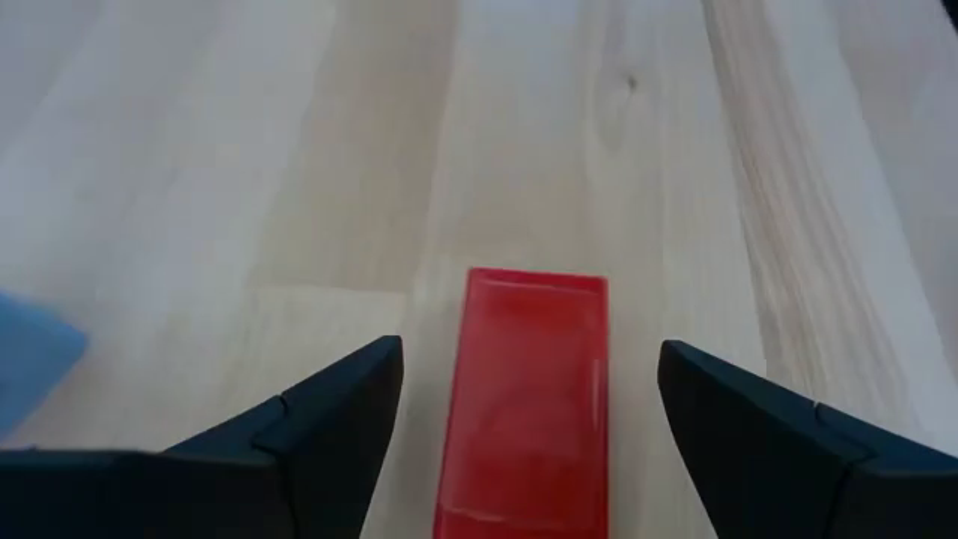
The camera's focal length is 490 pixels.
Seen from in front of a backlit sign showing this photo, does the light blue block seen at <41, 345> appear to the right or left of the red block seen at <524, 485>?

left

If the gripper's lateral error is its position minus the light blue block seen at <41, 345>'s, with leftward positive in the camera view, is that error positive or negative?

negative

